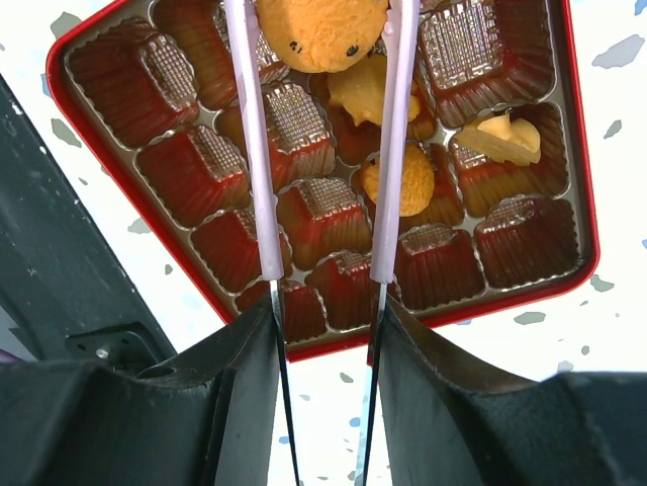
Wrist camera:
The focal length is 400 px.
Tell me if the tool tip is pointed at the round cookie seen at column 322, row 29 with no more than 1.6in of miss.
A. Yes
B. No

B.

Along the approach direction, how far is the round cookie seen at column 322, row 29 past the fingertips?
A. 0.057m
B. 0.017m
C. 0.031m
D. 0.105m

A.

